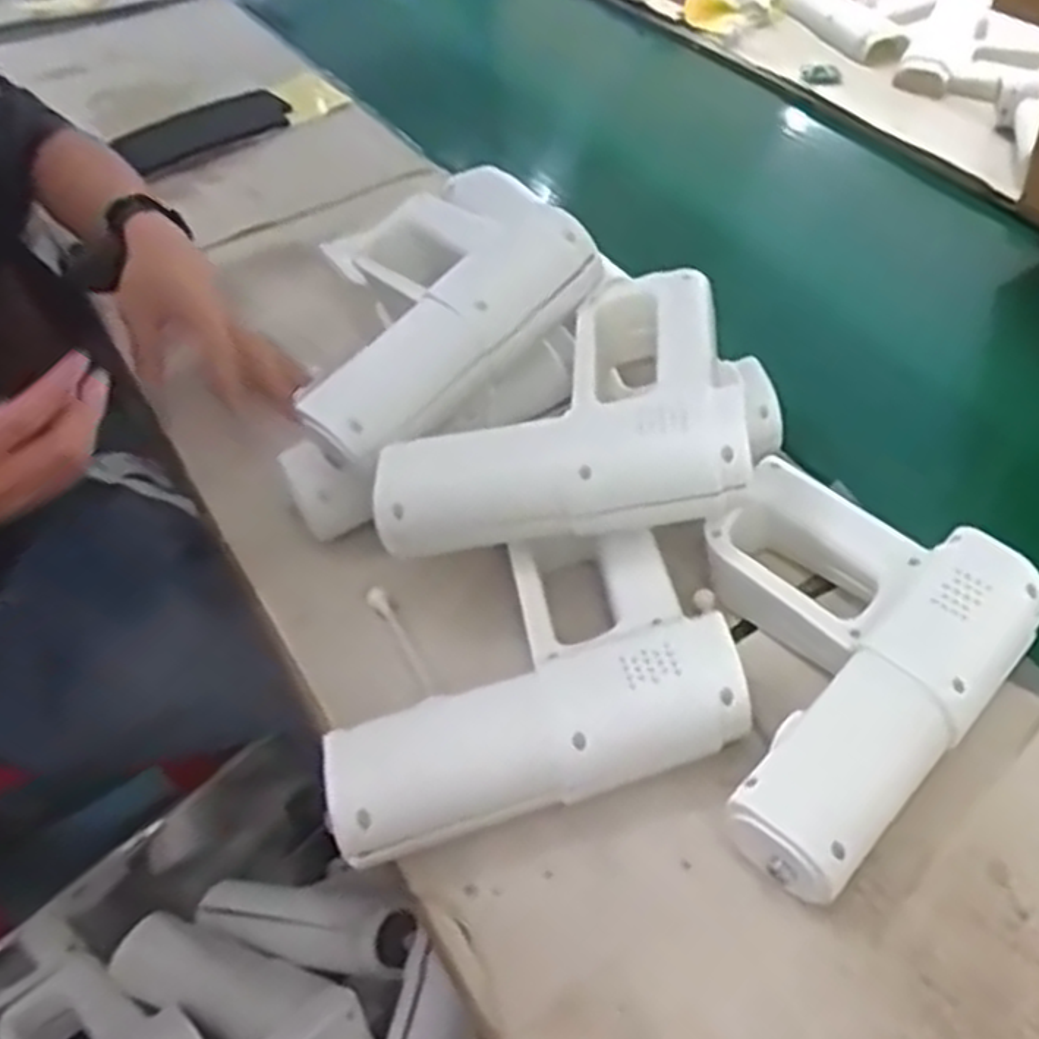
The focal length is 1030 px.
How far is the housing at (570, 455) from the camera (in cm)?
62.3
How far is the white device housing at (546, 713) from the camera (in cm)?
54.6
